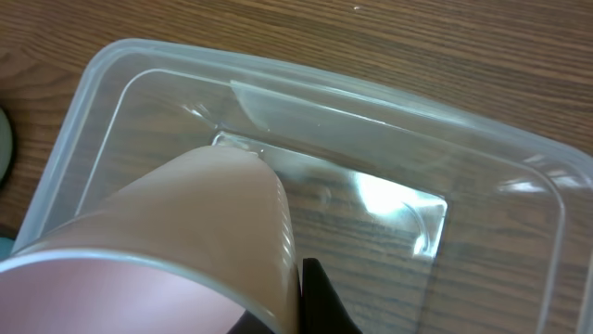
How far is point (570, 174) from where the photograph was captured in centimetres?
18.1

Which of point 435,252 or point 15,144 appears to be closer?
point 435,252

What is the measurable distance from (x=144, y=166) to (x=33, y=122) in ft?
0.343

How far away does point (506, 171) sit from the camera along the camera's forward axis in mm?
186

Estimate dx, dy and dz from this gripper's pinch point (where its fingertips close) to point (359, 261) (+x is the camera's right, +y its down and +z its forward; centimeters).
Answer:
(4.2, 2.6, 9.5)

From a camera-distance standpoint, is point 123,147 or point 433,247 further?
point 123,147

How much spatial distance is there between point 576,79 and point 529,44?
35mm

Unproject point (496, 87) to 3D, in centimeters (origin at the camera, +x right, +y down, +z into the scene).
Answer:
(13.1, -5.1, 19.3)

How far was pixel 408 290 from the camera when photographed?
0.184m

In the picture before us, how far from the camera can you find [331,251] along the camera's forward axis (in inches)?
7.60

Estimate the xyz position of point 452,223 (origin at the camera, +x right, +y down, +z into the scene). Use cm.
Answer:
(9.9, 3.6, 18.6)

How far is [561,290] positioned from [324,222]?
14.2 centimetres

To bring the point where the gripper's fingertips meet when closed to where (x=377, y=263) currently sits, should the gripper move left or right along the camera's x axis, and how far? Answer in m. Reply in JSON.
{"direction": "right", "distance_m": 0.053}

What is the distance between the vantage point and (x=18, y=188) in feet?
0.751

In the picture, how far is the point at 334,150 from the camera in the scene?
0.659 feet

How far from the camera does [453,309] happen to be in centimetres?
18.0

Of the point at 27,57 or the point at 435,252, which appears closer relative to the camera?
the point at 435,252

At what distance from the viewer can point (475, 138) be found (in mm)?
191

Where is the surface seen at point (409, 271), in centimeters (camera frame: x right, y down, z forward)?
(7.1, 6.5, 18.6)

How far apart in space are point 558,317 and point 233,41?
0.271 meters

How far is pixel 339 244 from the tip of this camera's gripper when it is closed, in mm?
104

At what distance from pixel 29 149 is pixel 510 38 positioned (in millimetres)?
358

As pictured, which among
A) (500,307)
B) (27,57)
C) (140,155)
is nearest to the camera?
(500,307)

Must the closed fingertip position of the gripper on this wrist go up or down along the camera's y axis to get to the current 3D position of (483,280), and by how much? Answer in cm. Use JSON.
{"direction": "down", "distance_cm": 3.4}

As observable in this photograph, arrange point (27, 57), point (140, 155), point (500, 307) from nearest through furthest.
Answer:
1. point (500, 307)
2. point (140, 155)
3. point (27, 57)

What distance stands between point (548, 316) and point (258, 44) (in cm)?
25.1

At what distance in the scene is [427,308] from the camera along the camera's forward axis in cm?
18.2
